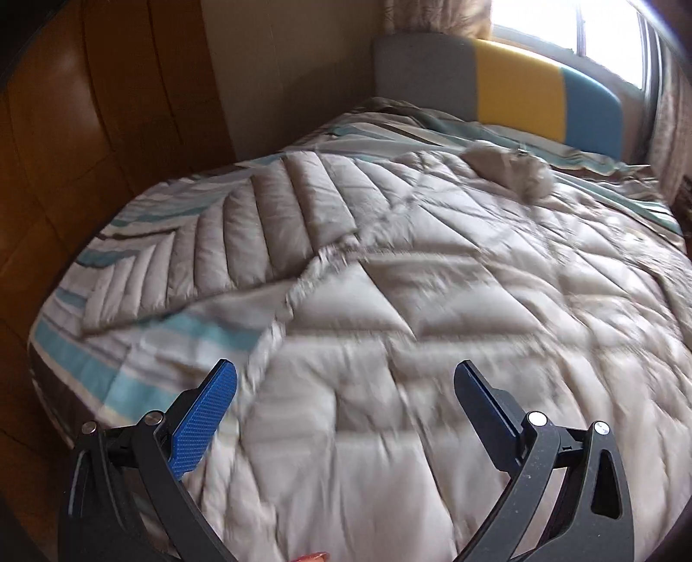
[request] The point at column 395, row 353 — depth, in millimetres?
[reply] Approximately 162 mm.
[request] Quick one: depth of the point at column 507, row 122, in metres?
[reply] I'd say 0.697 m.
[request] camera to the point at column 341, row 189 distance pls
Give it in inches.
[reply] The point at column 341, row 189 sits about 11.0 in away.
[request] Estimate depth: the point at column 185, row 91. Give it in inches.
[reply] The camera is 35.1 in from the point at column 185, row 91.
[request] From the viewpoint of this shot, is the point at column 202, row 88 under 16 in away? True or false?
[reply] false
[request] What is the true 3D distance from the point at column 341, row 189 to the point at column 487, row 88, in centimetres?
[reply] roughly 86.4 cm
